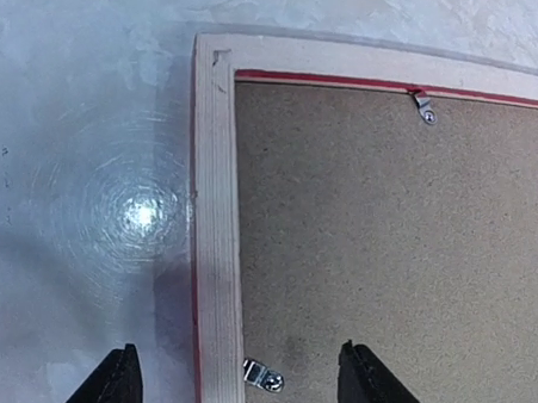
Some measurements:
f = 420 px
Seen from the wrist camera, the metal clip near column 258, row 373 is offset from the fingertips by 0.8 centimeters to the right.
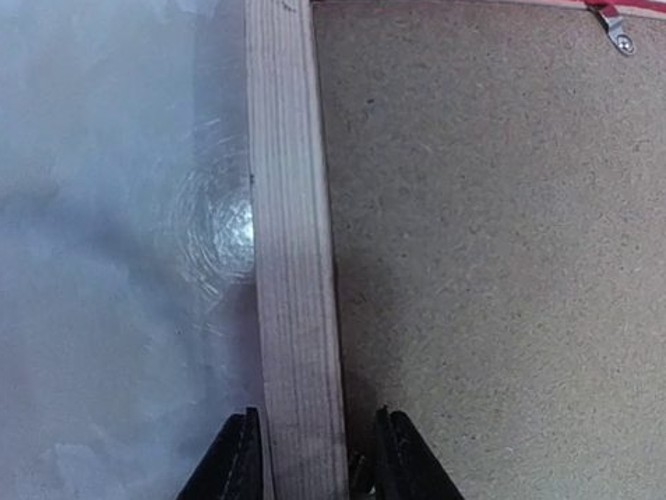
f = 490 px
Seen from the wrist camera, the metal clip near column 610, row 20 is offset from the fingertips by 8.6 centimeters to the right.
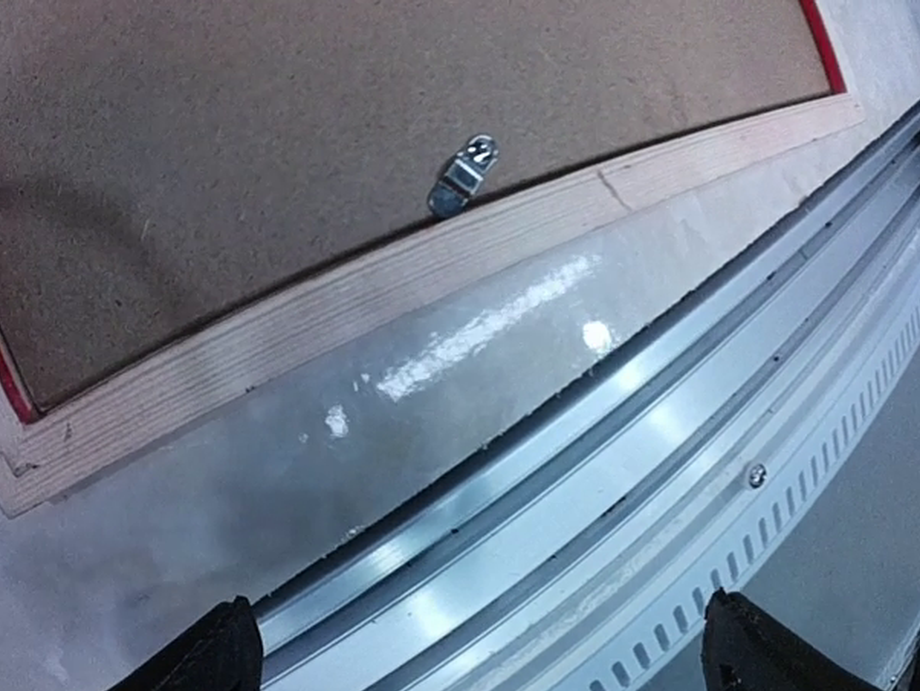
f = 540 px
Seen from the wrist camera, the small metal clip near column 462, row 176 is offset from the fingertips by 0.3 centimeters to the left.
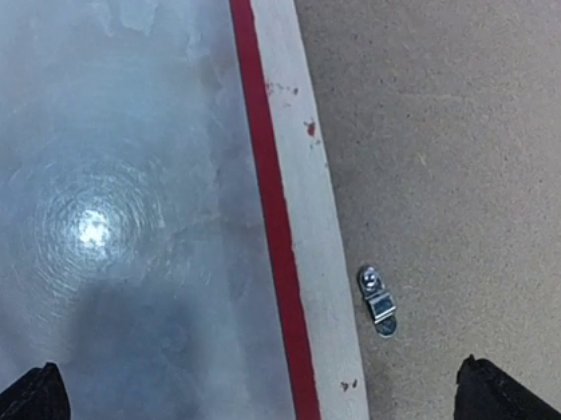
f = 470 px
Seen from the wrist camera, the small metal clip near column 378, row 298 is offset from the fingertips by 3.8 centimeters to the right.
